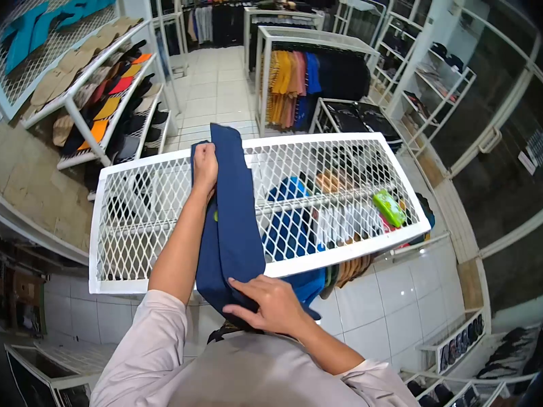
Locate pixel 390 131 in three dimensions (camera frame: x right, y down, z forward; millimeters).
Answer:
(905, -544, 1327)

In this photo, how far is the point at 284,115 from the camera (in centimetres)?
179.8

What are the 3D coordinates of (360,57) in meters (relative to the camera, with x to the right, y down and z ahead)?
(0.775, -1.260, 1.366)

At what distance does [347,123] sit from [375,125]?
0.782 feet

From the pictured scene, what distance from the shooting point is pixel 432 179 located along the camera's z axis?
6.067ft

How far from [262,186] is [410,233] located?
438mm

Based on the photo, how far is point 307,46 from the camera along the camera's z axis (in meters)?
1.303

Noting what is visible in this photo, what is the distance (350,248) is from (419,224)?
26.1 centimetres

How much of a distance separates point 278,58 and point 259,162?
1.275 m

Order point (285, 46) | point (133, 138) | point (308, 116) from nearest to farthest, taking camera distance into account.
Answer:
1. point (133, 138)
2. point (285, 46)
3. point (308, 116)

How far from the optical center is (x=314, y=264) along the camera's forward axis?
1.463 ft

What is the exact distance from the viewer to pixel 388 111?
195.4 centimetres

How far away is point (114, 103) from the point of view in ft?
2.052

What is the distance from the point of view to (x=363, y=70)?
4.670ft

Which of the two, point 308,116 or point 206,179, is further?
point 308,116

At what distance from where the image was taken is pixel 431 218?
1.047 m

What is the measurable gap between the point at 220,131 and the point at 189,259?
1.038 ft

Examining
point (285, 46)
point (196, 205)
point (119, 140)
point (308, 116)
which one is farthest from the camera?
point (308, 116)

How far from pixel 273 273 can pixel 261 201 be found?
0.588 feet

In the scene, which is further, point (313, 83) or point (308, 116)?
point (308, 116)

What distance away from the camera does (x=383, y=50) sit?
1.914 m

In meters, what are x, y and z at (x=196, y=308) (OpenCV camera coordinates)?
(-0.511, 0.723, 1.235)

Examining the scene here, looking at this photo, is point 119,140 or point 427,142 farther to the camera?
point 427,142
